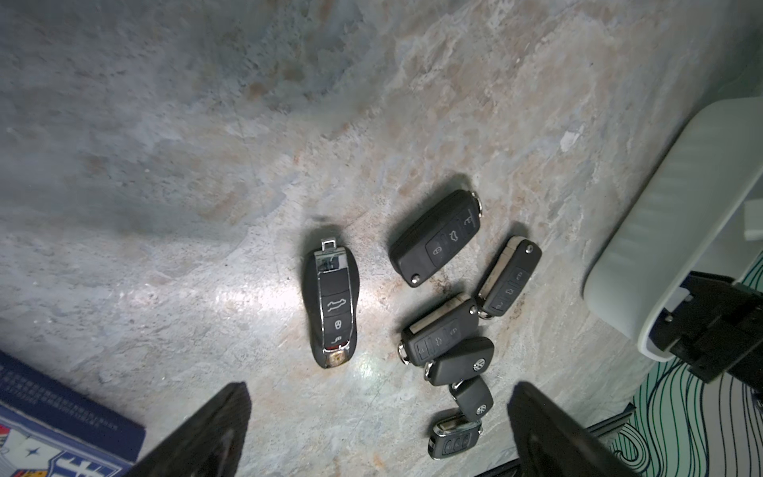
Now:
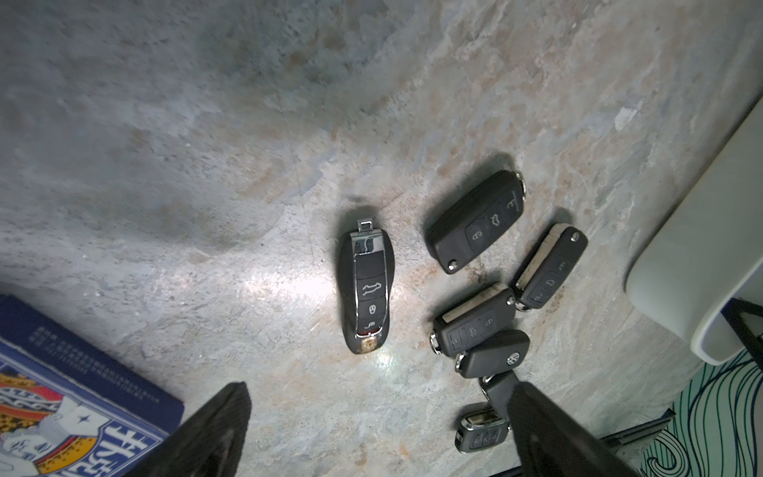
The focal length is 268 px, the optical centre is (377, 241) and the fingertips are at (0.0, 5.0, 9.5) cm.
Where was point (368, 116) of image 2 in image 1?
[329, 142]
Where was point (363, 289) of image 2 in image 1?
[328, 305]
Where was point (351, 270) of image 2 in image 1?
[316, 287]
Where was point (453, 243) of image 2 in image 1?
[415, 259]
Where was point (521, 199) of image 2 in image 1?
[477, 216]
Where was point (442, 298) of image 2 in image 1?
[409, 310]
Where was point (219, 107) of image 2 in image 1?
[179, 134]
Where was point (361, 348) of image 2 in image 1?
[329, 363]
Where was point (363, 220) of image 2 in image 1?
[326, 240]
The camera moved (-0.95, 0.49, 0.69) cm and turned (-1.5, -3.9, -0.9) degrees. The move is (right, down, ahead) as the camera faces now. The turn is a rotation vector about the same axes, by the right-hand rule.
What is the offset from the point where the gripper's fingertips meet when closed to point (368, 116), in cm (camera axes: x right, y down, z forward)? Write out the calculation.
In image 1: (329, 142)
Lens distortion: small
Without the rotation = (329, 142) rotated by (1.5, 3.9, 0.9) degrees = (349, 134)
Disparity in x = 349 - 368 = -19 px
Pixels from centre = 349 - 377 = -28 px
Depth = (focal length * move right - pixels from centre * move ahead) / disparity = (268 * (-0.95) - (-28) * 0.69) / (-19) = (-254.6 - (-19.32)) / (-19) = -235.28 / (-19) = 12.4 cm
Right of the camera: about -0.4 cm
Down from the camera: about -5.4 cm
Offset = (right, down, depth) - fingertips = (-0.4, -5.4, 12.4) - (0.0, 5.0, 9.5) = (-0.4, -10.4, 2.9) cm
Between the fingers? no
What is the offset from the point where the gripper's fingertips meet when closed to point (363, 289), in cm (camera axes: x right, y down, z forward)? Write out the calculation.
In image 1: (328, 305)
Lens distortion: small
Without the rotation = (328, 305) rotated by (1.5, 3.9, 0.9) degrees = (346, 296)
Disparity in x = 346 - 363 = -17 px
Pixels from centre = 346 - 377 = -31 px
Depth = (focal length * move right - pixels from centre * move ahead) / disparity = (268 * (-0.95) - (-31) * 0.69) / (-17) = (-254.6 - (-21.39)) / (-17) = -233.21 / (-17) = 13.7 cm
Right of the camera: about -0.7 cm
Down from the camera: about 2.3 cm
Offset = (right, down, depth) - fingertips = (-0.7, 2.3, 13.7) - (0.0, 5.0, 9.5) = (-0.7, -2.7, 4.2) cm
Between the fingers? no
